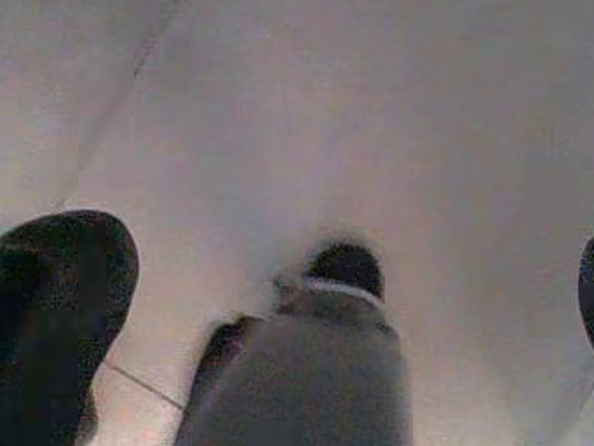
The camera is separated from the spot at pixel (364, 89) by 23.5 inches.
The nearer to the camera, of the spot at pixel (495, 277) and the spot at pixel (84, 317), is the spot at pixel (84, 317).
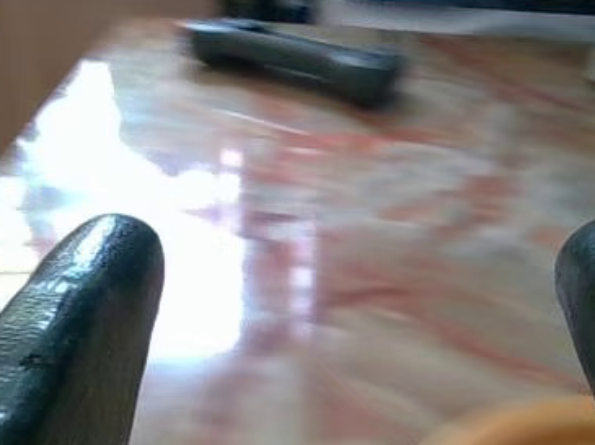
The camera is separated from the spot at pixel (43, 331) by 2.7 inches.
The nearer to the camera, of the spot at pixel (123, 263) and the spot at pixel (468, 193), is the spot at pixel (123, 263).
